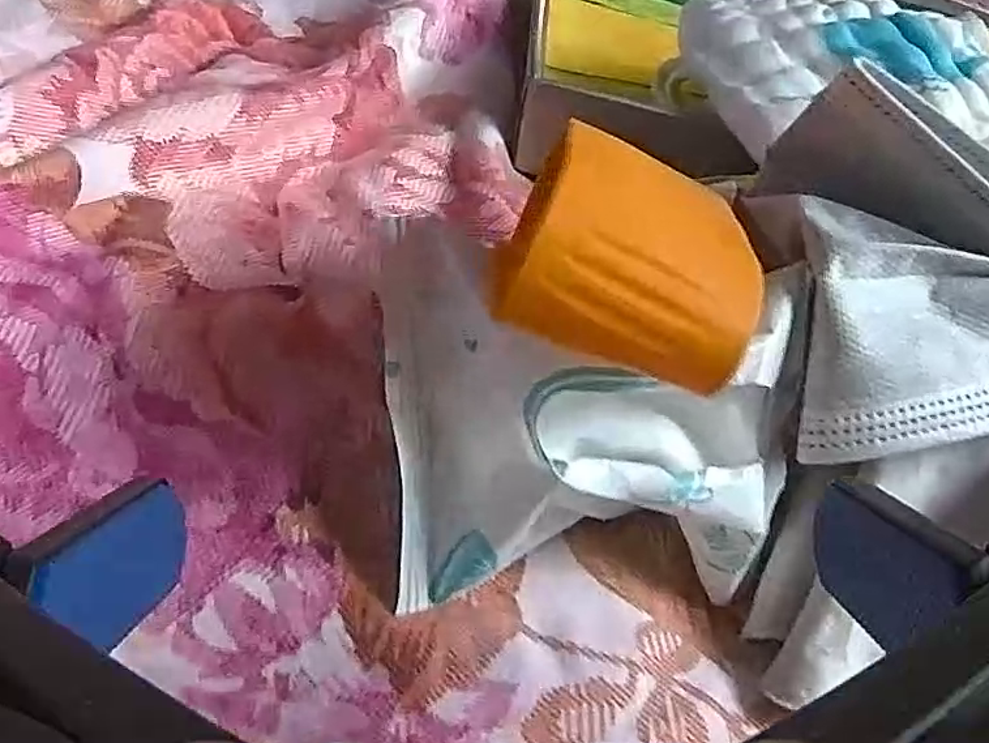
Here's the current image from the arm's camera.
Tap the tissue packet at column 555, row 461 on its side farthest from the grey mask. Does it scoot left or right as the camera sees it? right
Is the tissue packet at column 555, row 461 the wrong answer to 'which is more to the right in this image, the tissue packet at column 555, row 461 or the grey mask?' yes
